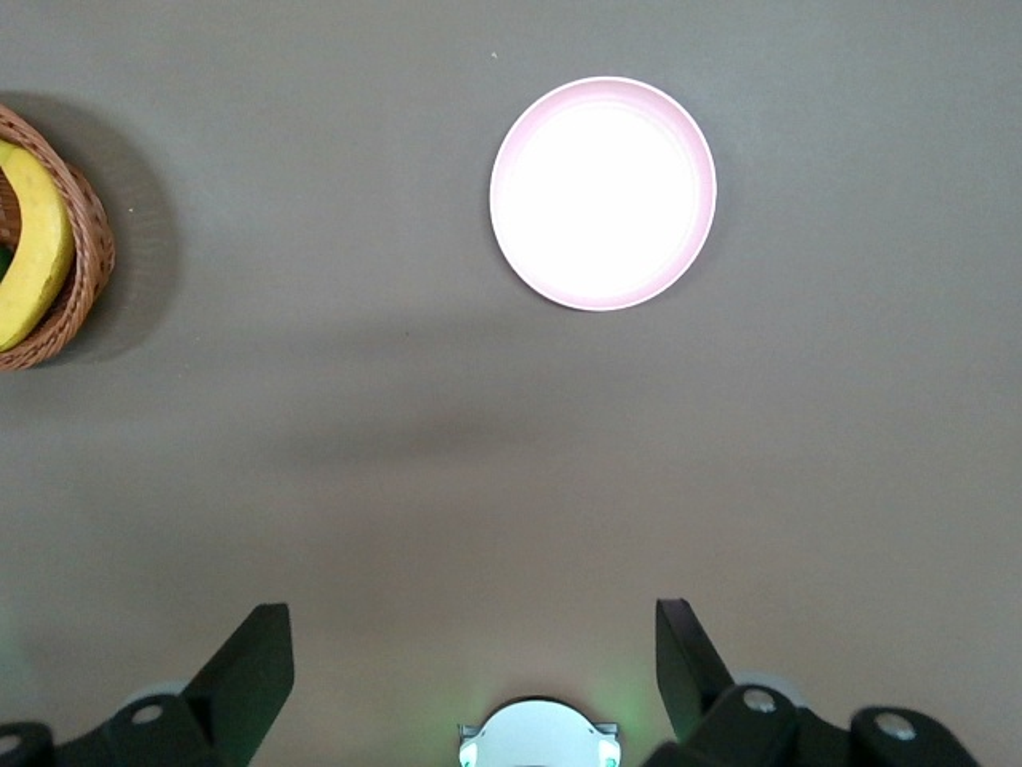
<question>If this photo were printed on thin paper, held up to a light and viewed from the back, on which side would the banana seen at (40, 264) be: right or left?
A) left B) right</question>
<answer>B</answer>
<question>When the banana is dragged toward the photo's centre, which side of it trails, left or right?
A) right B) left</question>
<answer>B</answer>
